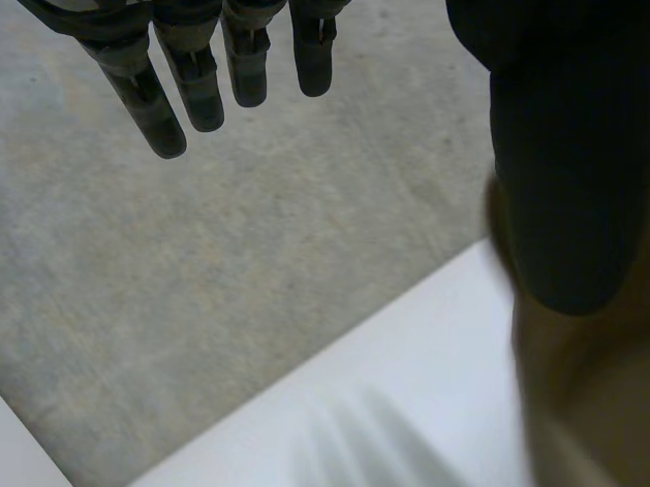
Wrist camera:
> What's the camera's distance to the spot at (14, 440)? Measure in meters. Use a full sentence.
From the lens, the spot at (14, 440) is about 0.460 meters away.
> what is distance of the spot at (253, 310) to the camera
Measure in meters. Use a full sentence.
Along the camera's viewing axis, the spot at (253, 310) is 0.548 meters out.
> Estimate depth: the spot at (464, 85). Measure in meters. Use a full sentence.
The spot at (464, 85) appears at a camera distance of 0.606 meters.
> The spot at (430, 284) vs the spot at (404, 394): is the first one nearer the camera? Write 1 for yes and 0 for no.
0
